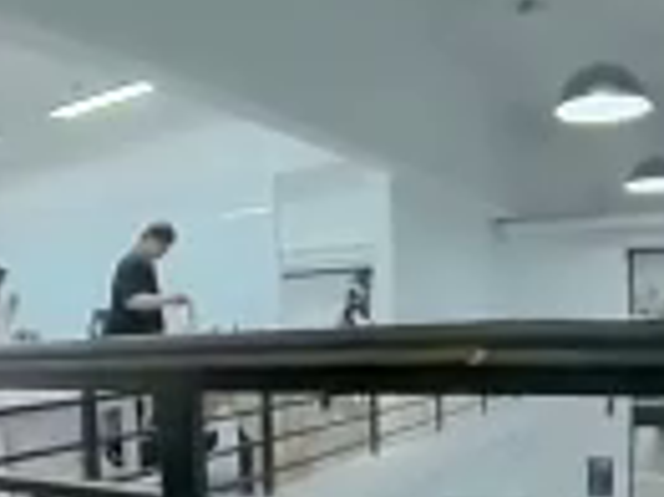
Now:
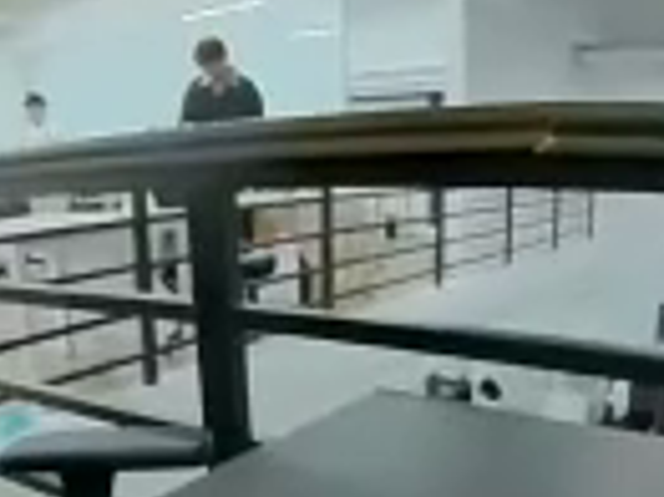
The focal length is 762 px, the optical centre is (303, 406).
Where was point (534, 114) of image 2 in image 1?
[465, 333]
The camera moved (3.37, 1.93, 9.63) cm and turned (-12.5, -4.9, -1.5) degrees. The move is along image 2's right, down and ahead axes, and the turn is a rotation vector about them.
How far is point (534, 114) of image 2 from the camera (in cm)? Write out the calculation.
In image 1: (465, 333)
Lens distortion: too large to triangulate
Depth ≈ 64.9 cm
